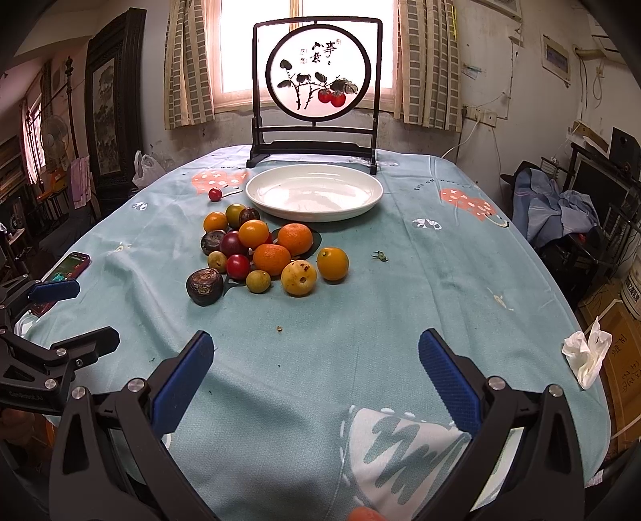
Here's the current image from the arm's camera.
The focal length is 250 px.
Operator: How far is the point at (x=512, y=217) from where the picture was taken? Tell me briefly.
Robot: From the lens, the point at (x=512, y=217) is about 0.865m away.
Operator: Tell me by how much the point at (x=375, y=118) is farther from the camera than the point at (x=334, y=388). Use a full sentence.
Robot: The camera's distance to the point at (x=375, y=118) is greater than its distance to the point at (x=334, y=388) by 0.394m.
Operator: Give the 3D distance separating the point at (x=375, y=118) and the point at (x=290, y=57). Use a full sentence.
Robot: A string stretched from the point at (x=375, y=118) to the point at (x=290, y=57) would measure 0.301m.
